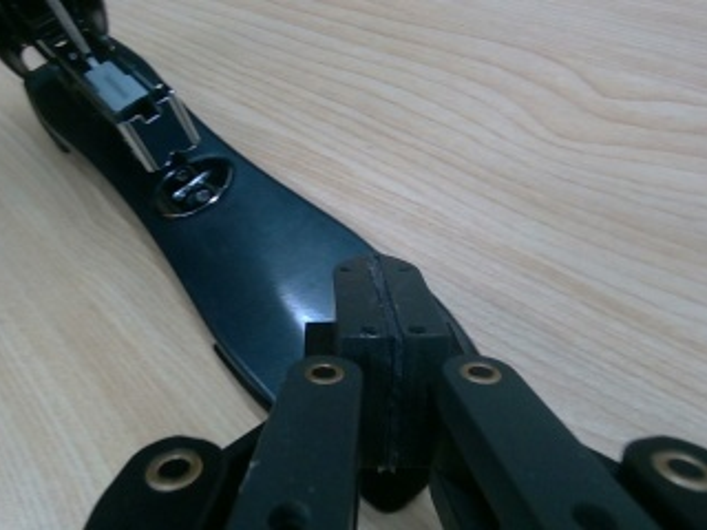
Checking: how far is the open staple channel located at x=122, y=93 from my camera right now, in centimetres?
It's roughly 14.6 cm from the lens.
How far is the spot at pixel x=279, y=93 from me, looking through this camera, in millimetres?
Estimated at 199 mm.
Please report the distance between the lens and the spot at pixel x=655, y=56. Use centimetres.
The camera is 17.4 cm from the spot at pixel x=655, y=56.
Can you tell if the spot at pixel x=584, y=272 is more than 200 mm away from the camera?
No.
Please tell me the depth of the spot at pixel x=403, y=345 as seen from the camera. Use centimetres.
I'd say 7.4 cm.
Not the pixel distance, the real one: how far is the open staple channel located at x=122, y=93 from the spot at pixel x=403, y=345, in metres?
About 0.126 m, straight-line.
